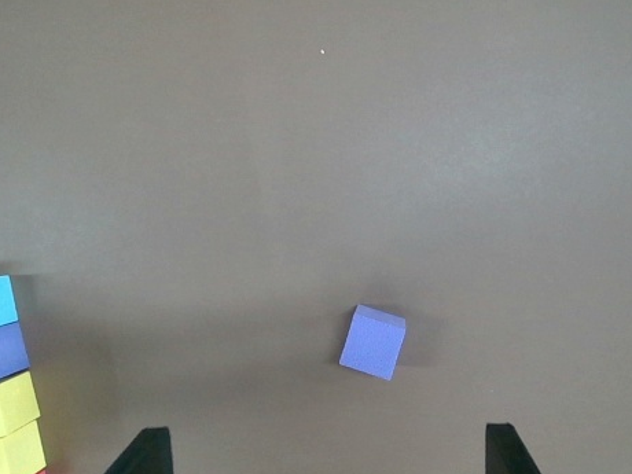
Relative to point 557,323, point 100,389 is further back by 3.7 in.
The camera sees point 291,390 at a depth of 25.7 in.
Relative to the camera, point 375,470 sits at a depth of 25.3 in.
The estimated depth of point 395,375 from the camera is 24.9 in.
